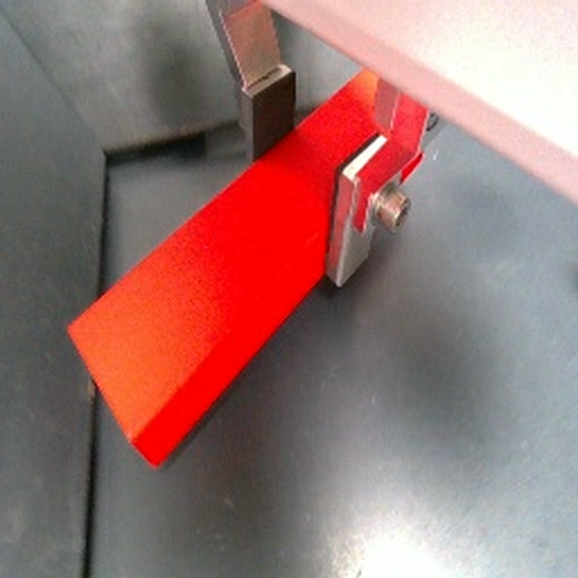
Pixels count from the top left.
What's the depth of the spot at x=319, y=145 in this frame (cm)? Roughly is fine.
roughly 17 cm
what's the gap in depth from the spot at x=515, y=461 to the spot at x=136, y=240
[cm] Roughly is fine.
roughly 5 cm
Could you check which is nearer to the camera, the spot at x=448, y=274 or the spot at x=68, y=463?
the spot at x=68, y=463
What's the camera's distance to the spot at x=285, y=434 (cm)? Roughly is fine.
roughly 13 cm
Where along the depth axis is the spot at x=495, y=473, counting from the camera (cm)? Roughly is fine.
roughly 12 cm
